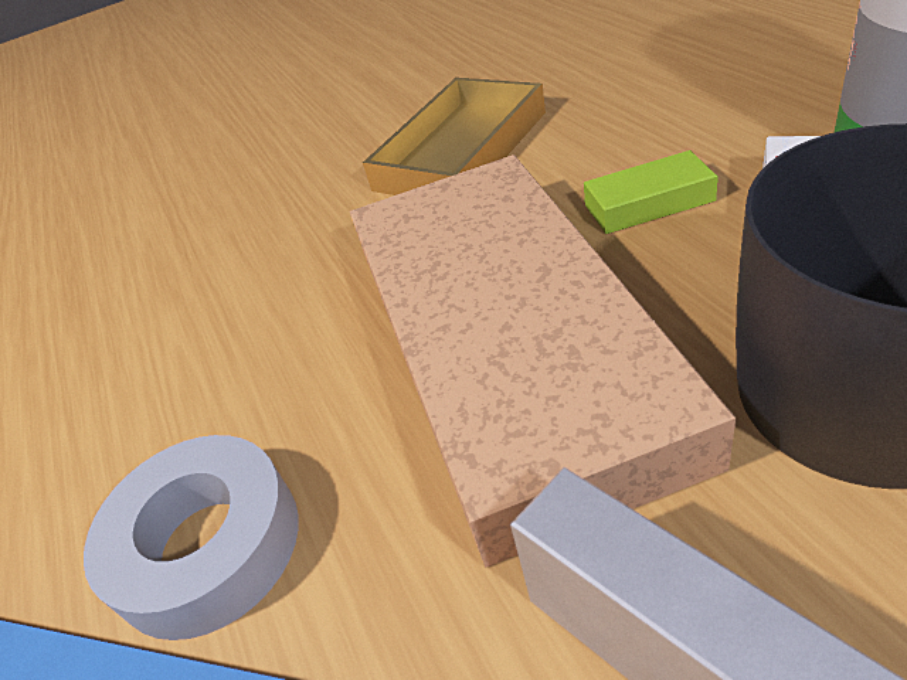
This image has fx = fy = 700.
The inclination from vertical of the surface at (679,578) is 90°.
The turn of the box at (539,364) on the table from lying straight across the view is 72°.
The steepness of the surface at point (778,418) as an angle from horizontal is 85°.
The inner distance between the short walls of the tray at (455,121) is 9.1 cm.
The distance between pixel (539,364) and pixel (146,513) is 13.8 cm.
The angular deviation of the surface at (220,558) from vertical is 90°.
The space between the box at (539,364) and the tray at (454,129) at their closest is 1.4 cm.
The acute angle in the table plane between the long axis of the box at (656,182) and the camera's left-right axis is 13°.
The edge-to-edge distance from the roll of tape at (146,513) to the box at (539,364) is 5.3 cm.
